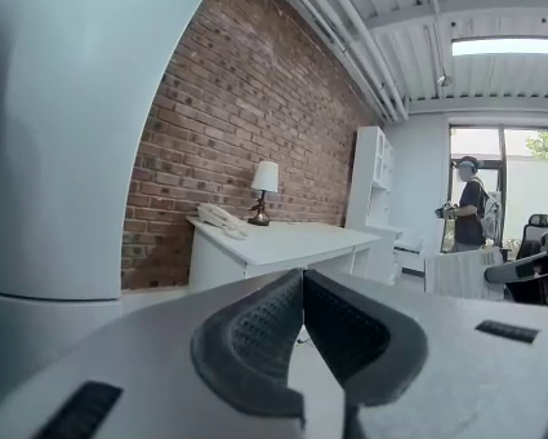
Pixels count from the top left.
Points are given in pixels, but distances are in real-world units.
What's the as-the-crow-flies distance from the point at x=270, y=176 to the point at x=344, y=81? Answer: 165.4 centimeters.
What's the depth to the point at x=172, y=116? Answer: 80.9 centimeters.
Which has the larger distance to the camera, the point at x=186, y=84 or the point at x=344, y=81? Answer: The point at x=344, y=81.
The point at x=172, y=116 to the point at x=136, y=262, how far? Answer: 71.7 centimeters.
